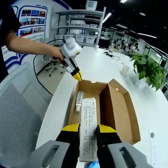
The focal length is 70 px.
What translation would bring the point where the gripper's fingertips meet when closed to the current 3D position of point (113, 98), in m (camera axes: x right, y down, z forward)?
(0.114, -0.002, 0.183)

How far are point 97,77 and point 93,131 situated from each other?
493 mm

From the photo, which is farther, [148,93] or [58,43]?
[58,43]

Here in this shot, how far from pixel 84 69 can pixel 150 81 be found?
21.90 inches

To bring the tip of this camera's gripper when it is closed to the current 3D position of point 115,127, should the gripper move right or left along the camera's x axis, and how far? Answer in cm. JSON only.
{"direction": "right", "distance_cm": 8.3}

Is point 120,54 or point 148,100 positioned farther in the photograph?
point 120,54

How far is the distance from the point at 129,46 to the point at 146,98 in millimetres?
6195

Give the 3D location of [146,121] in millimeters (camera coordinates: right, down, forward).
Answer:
(381, 221, 288)

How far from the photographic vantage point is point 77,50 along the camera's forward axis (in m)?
0.289

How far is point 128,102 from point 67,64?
37.5cm

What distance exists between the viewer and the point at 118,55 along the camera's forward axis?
4.196 ft

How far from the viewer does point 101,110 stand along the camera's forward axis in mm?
339

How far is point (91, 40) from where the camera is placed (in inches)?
77.20

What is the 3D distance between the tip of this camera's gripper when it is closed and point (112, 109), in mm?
161

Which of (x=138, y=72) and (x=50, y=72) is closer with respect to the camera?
(x=138, y=72)

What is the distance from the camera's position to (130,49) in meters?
4.604

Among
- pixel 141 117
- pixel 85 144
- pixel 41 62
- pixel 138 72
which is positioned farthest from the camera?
pixel 41 62

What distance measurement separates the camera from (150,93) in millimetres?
502

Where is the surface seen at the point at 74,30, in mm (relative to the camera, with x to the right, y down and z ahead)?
(-559, -2889, 3215)

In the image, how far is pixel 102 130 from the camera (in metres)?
0.080

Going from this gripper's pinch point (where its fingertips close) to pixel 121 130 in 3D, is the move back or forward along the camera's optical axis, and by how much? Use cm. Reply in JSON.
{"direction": "forward", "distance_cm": 8.1}

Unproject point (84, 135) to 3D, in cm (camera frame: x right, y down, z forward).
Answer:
(0.0, 7.4, 8.8)

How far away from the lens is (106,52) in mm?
1201

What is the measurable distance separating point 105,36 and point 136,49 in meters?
2.749

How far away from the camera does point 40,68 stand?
1.805 m

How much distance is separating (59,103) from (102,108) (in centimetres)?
21.8

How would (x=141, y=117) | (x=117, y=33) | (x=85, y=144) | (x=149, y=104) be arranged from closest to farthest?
(x=85, y=144), (x=141, y=117), (x=149, y=104), (x=117, y=33)
